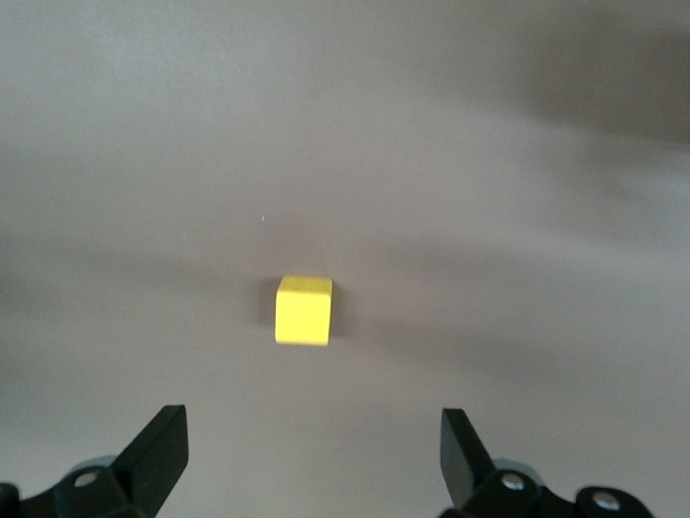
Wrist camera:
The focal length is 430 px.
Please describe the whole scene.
A small yellow block sits on a plain grey surface with soft shadows around it. Two black gripper fingers with metal screws reach in from the bottom left and bottom right corners. Nothing else is on the surface, and a darker shadow falls across the upper right.

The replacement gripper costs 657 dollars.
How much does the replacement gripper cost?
657 dollars

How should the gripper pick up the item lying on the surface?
Center the open fingers around it, then close them gently on two opposite sides.

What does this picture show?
It shows a yellow block on a grey surface, seen from above a black two-fingered gripper.

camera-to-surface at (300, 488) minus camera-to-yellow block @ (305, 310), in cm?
11.0

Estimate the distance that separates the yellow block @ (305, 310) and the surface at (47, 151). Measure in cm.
28.8

